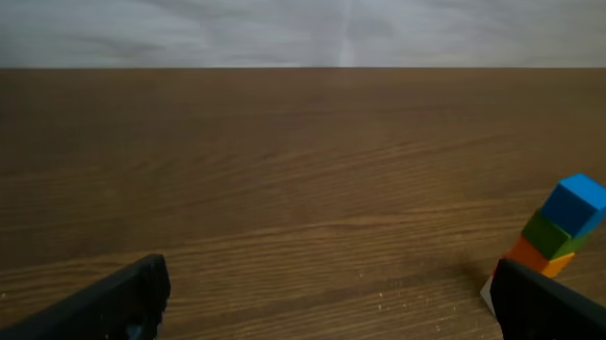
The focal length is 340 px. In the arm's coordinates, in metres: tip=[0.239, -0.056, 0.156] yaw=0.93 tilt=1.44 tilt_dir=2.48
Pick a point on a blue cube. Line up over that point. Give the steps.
Blue cube: pixel (579, 204)
Spot straight below the gripper: below the image
Offset right in the image ≈ 0.160 m
Offset up in the image ≈ 0.106 m
Image right, in the arm's axes = (cos(yaw), sin(yaw)) = (cos(0.93), sin(0.93)) = (0.598, 0.802)
Image up, in the arm's axes = (-sin(yaw), cos(yaw)) = (-0.802, 0.598)
Move = offset right × image right + offset up × image up = 0.160 × (0.598, 0.802) + 0.106 × (-0.802, 0.598) = (0.011, 0.192) m
Target = tip + move = (0.239, -0.056) + (0.011, 0.192) = (0.250, 0.136) m
Distance to move = √(0.011² + 0.192²) = 0.192 m
Lined up to begin with (within 0.02 m)? 0.192 ≥ 0.02, so no
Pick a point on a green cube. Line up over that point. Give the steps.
Green cube: pixel (547, 236)
Spot straight below the gripper: below the image
Offset right in the image ≈ 0.160 m
Offset up in the image ≈ 0.110 m
Image right, in the arm's axes = (cos(yaw), sin(yaw)) = (cos(0.93), sin(0.93)) = (0.598, 0.802)
Image up, in the arm's axes = (-sin(yaw), cos(yaw)) = (-0.802, 0.598)
Move = offset right × image right + offset up × image up = 0.160 × (0.598, 0.802) + 0.110 × (-0.802, 0.598) = (0.007, 0.194) m
Target = tip + move = (0.239, -0.056) + (0.007, 0.194) = (0.246, 0.138) m
Distance to move = √(0.007² + 0.194²) = 0.194 m
Lined up to begin with (within 0.02 m)? 0.194 ≥ 0.02, so no
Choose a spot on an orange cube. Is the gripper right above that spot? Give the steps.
Orange cube: pixel (524, 253)
Spot straight below the gripper: below the image
Offset right in the image ≈ 0.158 m
Offset up in the image ≈ 0.116 m
Image right, in the arm's axes = (cos(yaw), sin(yaw)) = (cos(0.93), sin(0.93)) = (0.598, 0.802)
Image up, in the arm's axes = (-sin(yaw), cos(yaw)) = (-0.802, 0.598)
Move = offset right × image right + offset up × image up = 0.158 × (0.598, 0.802) + 0.116 × (-0.802, 0.598) = (0.001, 0.196) m
Target = tip + move = (0.239, -0.056) + (0.001, 0.196) = (0.240, 0.140) m
Distance to move = √(0.001² + 0.196²) = 0.196 m
Lined up (within 0.02 m)? 0.196 ≥ 0.02, so no
